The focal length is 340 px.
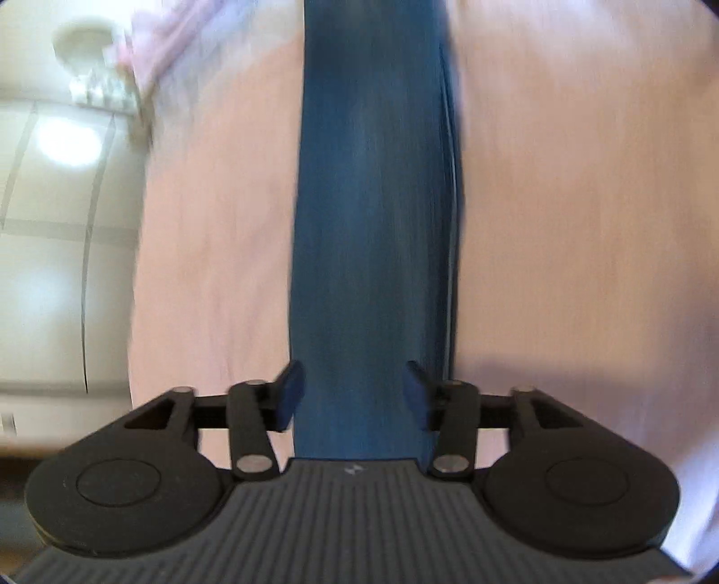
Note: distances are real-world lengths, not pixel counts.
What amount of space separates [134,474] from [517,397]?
0.334 feet

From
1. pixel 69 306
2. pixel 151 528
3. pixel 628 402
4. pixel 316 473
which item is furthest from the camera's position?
pixel 69 306

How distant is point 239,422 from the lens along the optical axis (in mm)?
79

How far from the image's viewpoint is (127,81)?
140.2 cm

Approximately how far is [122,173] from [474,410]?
223.9 cm

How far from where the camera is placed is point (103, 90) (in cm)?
138.4

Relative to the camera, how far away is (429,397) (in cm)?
10.2

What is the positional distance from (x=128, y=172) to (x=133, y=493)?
2.227 m

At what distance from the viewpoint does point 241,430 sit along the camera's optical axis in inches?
2.97

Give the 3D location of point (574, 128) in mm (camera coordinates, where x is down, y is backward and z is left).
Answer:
(-90, -138, -122)

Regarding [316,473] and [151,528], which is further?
[316,473]

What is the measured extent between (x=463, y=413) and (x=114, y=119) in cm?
244.2

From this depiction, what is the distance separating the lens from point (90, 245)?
1.420m

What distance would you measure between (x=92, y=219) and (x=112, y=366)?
0.841 meters

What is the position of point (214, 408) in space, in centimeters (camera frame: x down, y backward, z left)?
(3.6, -9.1, 4.3)

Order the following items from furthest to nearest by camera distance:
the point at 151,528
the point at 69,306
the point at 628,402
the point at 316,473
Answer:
the point at 69,306 → the point at 628,402 → the point at 316,473 → the point at 151,528

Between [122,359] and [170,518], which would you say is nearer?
[170,518]

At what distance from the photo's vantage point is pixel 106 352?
1.387 metres

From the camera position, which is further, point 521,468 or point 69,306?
point 69,306

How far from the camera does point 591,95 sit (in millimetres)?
127

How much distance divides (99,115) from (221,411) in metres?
2.413

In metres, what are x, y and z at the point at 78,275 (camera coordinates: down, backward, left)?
(-0.084, -1.353, 1.502)

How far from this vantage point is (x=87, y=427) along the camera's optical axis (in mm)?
1200
